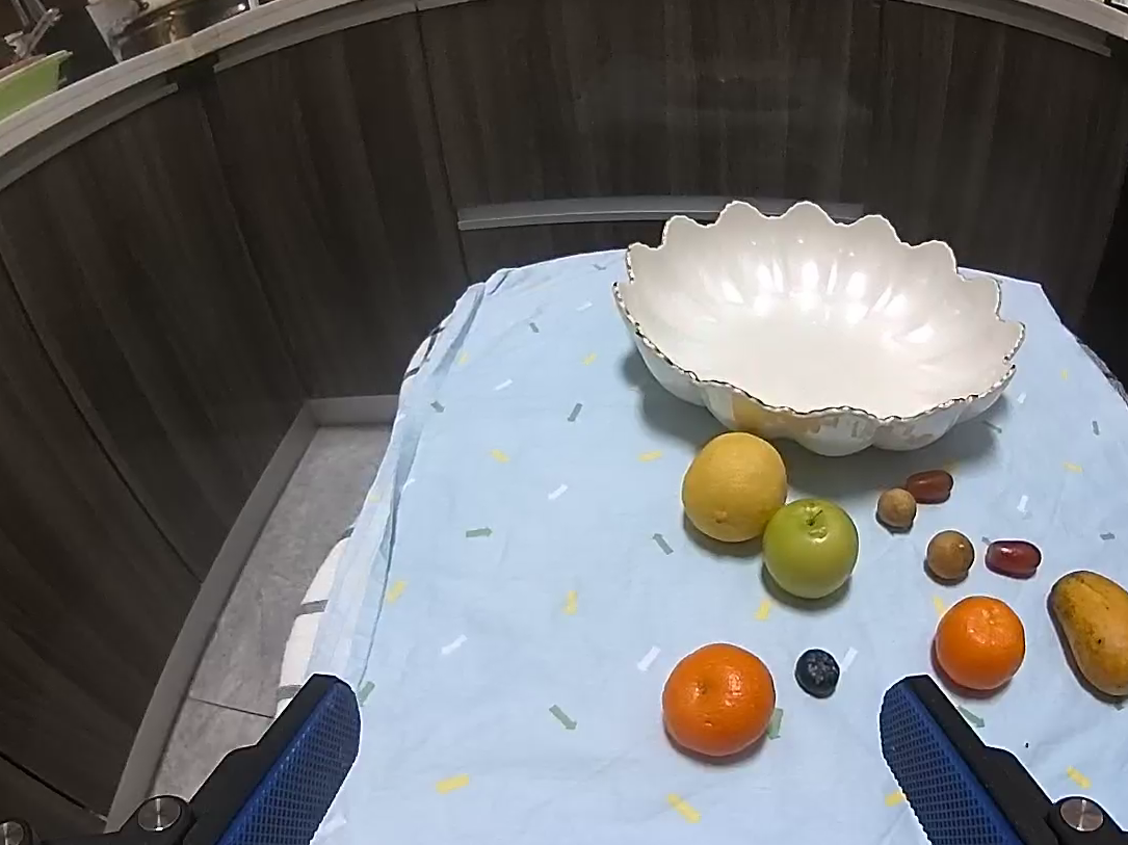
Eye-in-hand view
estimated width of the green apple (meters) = 0.046
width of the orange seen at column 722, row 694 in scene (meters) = 0.045
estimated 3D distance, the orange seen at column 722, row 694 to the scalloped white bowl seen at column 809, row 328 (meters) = 0.329
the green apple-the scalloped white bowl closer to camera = green apple
